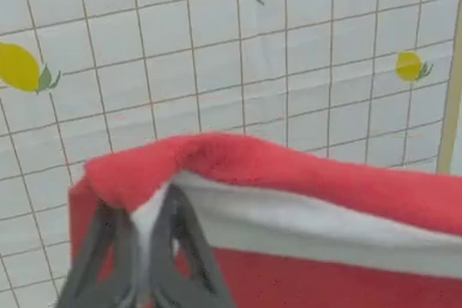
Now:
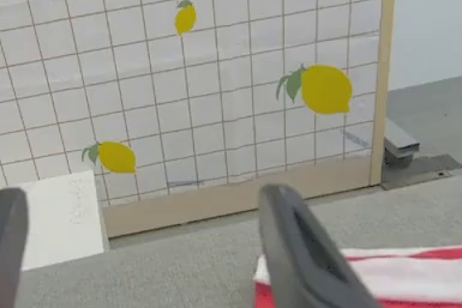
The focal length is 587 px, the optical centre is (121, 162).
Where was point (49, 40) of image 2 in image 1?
[42, 190]
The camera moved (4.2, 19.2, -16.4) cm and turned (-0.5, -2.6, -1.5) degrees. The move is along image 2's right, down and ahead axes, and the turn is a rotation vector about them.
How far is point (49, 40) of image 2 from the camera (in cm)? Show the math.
In image 1: (42, 190)
Lens distortion: small
Without the rotation = (42, 190) rotated by (0.5, 2.6, 1.5) degrees = (68, 183)
Shift in y = 183 - 40 = 143 px
Pixels from centre = 183 - 162 = 21 px
Depth = (focal length * move down - pixels from centre * move ahead) / shift = (587 * 19.2 - 21 * (-16.4)) / 143 = (11270.4 - (-344.4)) / 143 = 11614.8 / 143 = 81.2 cm
